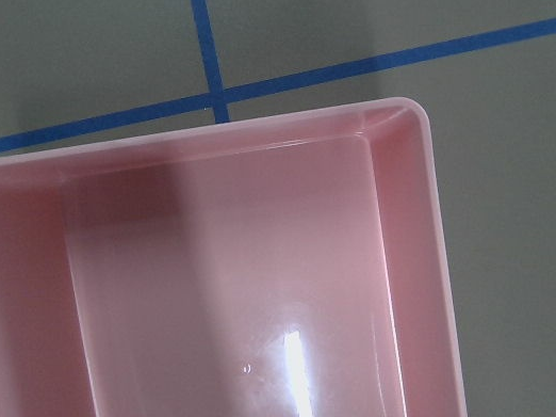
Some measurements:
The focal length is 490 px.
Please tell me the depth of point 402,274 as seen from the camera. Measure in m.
0.320 m.

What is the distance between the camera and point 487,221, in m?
0.347 m.

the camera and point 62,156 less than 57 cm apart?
Yes.

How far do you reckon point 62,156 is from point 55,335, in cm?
14.0 cm.

